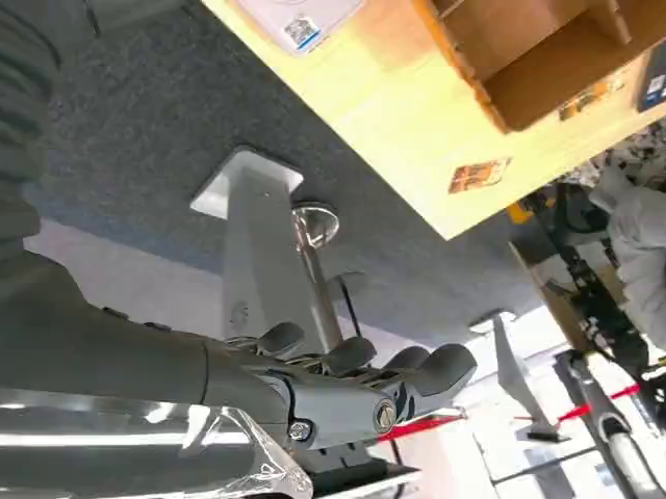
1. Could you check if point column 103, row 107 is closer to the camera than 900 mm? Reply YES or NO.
NO
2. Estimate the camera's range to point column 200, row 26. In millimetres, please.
I'd estimate 1053 mm.
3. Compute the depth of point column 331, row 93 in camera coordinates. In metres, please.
That's 0.444 m.
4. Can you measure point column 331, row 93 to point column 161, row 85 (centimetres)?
That's roughly 87.2 cm.
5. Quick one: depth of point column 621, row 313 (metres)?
Depth: 1.762 m.
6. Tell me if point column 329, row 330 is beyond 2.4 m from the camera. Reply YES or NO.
NO
